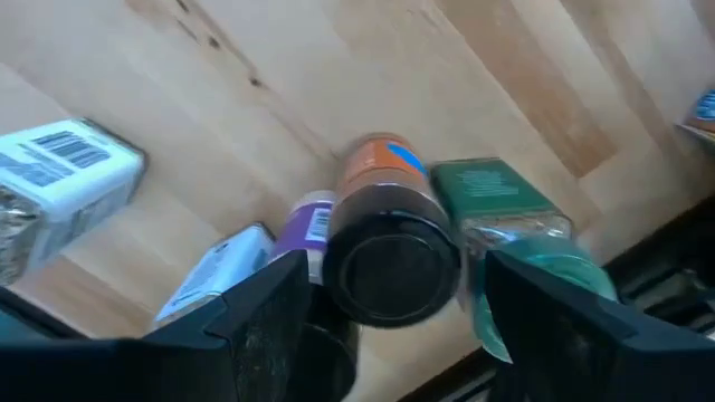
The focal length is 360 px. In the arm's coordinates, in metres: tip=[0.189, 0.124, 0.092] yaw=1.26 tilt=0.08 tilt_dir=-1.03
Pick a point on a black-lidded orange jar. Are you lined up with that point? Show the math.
Black-lidded orange jar: at (391, 259)
Where the gripper would land: (399, 260)
Offset right in the image: about -0.002 m
Offset up in the image: about 0.000 m
Image right, in the arm's axes = (cos(yaw), sin(yaw)) = (cos(1.26), sin(1.26)) = (0.306, 0.952)
Image up, in the arm's axes = (-sin(yaw), cos(yaw)) = (-0.952, 0.306)
Move = offset right * image right + offset up * image up = -0.002 * (0.306, 0.952) + 0.000 * (-0.952, 0.306) = (-0.001, -0.002) m
Target = tip + move = (0.189, 0.124) + (-0.001, -0.002) = (0.188, 0.122) m
Distance to move = sqrt((-0.001)^2 + (-0.002)^2) = 0.002 m
Lined up (within 0.02 m)? 0.002 < 0.02, so yes
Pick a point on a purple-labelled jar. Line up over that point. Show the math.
Purple-labelled jar: at (314, 219)
Where the gripper would land: (399, 260)
Offset right in the image: about -0.038 m
Offset up in the image: about -0.019 m (as if seen from straight overhead; perspective puts the point's pixel above the landing spot)
Image right, in the arm's axes = (cos(yaw), sin(yaw)) = (cos(1.26), sin(1.26)) = (0.306, 0.952)
Image up, in the arm's axes = (-sin(yaw), cos(yaw)) = (-0.952, 0.306)
Move = offset right * image right + offset up * image up = -0.038 * (0.306, 0.952) + (-0.019) * (-0.952, 0.306) = (0.006, -0.042) m
Target = tip + move = (0.189, 0.124) + (0.006, -0.042) = (0.195, 0.082) m
Distance to move = sqrt(0.006^2 + (-0.042)^2) = 0.042 m
Already lined up (within 0.02 m)? 0.042 >= 0.02, so no
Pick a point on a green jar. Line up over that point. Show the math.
Green jar: at (492, 201)
Where the gripper would land: (399, 260)
Offset right in the image: about 0.039 m
Offset up in the image: about 0.001 m
Image right, in the arm's axes = (cos(yaw), sin(yaw)) = (cos(1.26), sin(1.26)) = (0.306, 0.952)
Image up, in the arm's axes = (-sin(yaw), cos(yaw)) = (-0.952, 0.306)
Move = offset right * image right + offset up * image up = 0.039 * (0.306, 0.952) + 0.001 * (-0.952, 0.306) = (0.011, 0.037) m
Target = tip + move = (0.189, 0.124) + (0.011, 0.037) = (0.200, 0.161) m
Distance to move = sqrt(0.011^2 + 0.037^2) = 0.039 m
Already lined up (within 0.02 m)? 0.039 >= 0.02, so no
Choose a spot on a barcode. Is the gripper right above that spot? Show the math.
Barcode: at (70, 149)
Where the gripper would land: (399, 260)
Offset right in the image: about -0.154 m
Offset up in the image: about 0.013 m
Image right, in the arm's axes = (cos(yaw), sin(yaw)) = (cos(1.26), sin(1.26)) = (0.306, 0.952)
Image up, in the arm's axes = (-sin(yaw), cos(yaw)) = (-0.952, 0.306)
Move = offset right * image right + offset up * image up = -0.154 * (0.306, 0.952) + 0.013 * (-0.952, 0.306) = (-0.059, -0.143) m
Target = tip + move = (0.189, 0.124) + (-0.059, -0.143) = (0.130, -0.019) m
Distance to move = sqrt((-0.059)^2 + (-0.143)^2) = 0.155 m
Lined up (within 0.02 m)? 0.155 >= 0.02, so no
